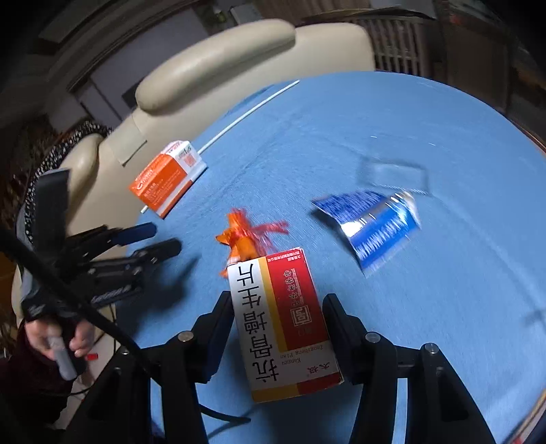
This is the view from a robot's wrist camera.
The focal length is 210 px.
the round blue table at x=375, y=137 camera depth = 23.4 cm
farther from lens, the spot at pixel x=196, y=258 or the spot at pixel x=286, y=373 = the spot at pixel x=196, y=258
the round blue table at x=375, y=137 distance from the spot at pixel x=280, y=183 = 14.8 cm
